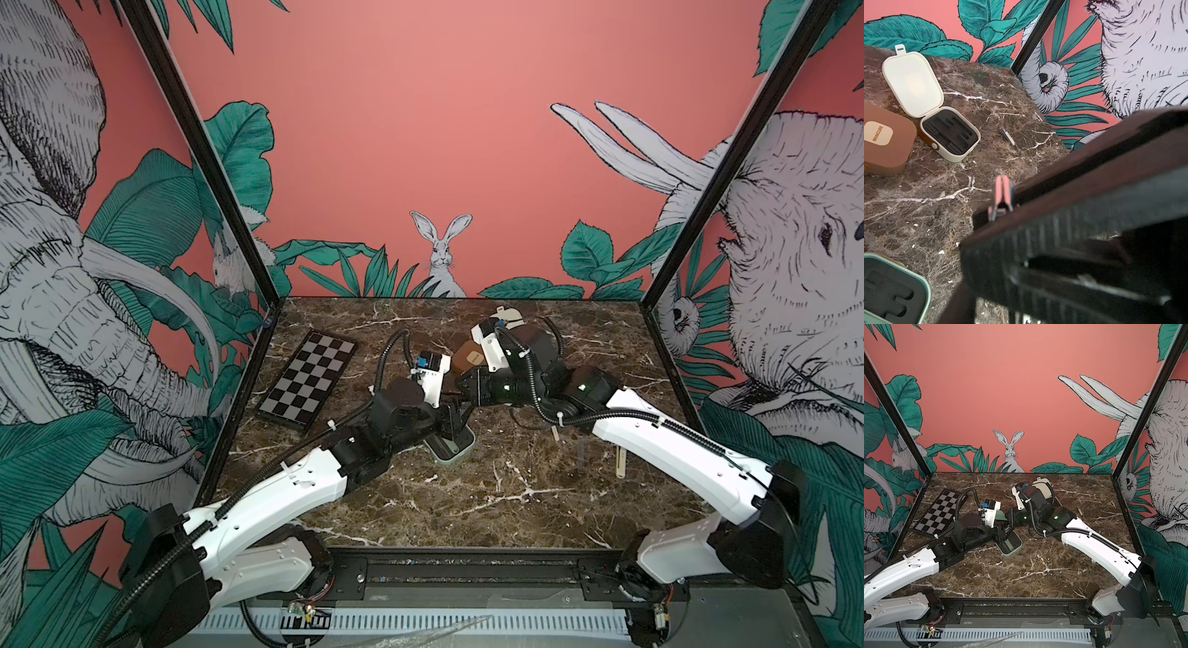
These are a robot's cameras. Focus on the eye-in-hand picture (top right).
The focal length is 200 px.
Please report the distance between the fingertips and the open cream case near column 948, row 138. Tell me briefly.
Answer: 357 mm in a straight line.
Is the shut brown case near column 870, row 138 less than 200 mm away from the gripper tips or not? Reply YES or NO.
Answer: NO.
